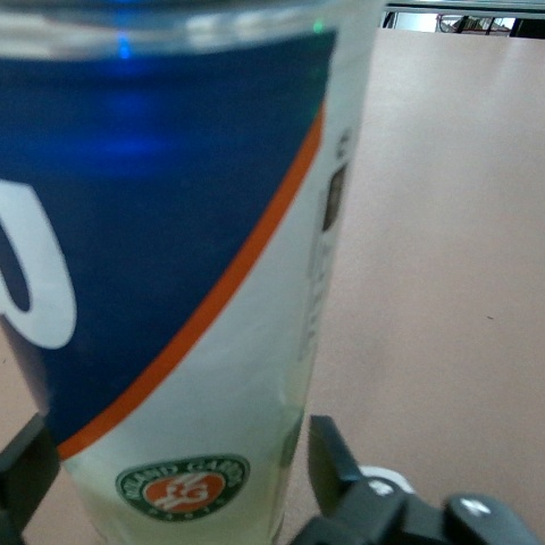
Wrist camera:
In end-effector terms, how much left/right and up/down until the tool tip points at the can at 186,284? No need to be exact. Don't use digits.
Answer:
Right one centimetre, up seven centimetres
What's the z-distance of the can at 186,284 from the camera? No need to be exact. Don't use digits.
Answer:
Nine centimetres
